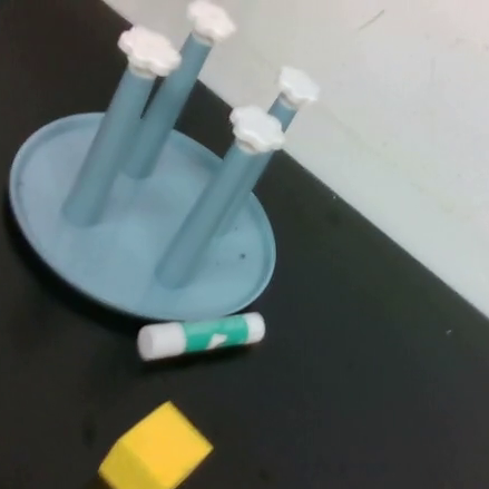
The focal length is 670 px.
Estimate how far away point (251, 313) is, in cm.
38.4
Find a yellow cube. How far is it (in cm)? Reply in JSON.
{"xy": [150, 459], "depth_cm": 28.5}
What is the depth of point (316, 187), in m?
0.50
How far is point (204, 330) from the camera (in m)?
0.35
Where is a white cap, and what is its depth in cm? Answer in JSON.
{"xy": [150, 55], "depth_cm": 31.3}
